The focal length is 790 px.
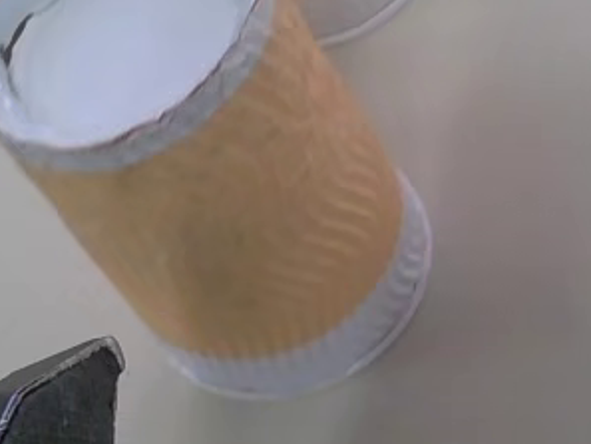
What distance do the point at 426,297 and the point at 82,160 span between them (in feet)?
0.290

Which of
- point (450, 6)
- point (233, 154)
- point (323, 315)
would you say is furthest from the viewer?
point (450, 6)

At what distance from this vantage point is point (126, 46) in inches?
5.01

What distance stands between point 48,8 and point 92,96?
0.077ft

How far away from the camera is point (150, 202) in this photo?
12.5 cm

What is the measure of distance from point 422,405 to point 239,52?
86mm

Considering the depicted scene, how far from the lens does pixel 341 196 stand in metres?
0.145

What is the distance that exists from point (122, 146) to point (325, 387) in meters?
0.080

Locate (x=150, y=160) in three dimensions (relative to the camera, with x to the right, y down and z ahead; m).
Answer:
(-0.022, -0.009, 0.118)

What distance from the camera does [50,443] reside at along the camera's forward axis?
0.259 ft

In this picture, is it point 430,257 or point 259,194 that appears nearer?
point 259,194

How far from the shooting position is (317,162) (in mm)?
137

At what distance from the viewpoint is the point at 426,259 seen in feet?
0.587

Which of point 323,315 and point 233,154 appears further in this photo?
point 323,315

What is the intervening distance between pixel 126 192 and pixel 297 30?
0.129ft

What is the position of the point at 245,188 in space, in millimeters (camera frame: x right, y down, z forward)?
(-8, -5, 128)

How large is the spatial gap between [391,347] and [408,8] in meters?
0.104

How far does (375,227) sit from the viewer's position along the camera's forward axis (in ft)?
0.512

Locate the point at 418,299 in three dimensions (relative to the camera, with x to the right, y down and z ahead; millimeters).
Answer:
(27, 17, 174)

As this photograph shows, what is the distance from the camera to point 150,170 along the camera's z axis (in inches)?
4.71

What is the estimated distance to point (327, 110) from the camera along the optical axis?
0.458 ft

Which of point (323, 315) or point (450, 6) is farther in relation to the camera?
point (450, 6)

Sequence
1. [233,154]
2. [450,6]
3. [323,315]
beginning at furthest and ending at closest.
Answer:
1. [450,6]
2. [323,315]
3. [233,154]
